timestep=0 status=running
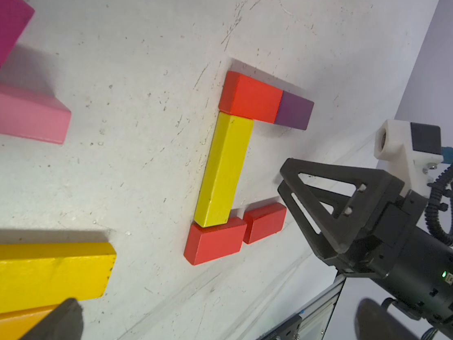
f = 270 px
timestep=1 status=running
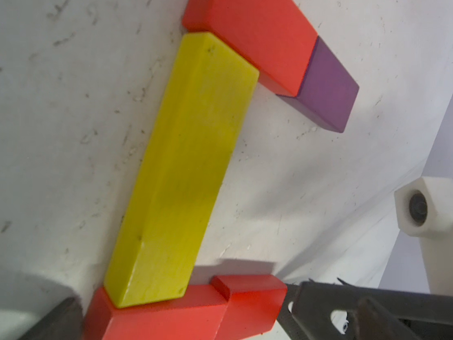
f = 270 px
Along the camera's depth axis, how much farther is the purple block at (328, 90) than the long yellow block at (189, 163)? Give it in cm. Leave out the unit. 4.8
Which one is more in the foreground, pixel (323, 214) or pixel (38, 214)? pixel (38, 214)
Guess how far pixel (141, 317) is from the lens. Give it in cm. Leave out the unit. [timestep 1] 9.9
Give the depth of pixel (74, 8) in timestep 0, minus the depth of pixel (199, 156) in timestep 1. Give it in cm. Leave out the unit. 3.2
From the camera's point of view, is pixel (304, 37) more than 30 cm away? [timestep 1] no
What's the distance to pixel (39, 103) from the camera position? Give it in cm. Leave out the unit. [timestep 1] 7.2
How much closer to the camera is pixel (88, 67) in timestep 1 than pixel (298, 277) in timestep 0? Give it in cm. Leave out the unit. 39.0
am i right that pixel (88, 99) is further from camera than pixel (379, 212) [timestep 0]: no
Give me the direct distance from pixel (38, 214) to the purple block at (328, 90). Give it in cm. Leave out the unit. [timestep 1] 13.5
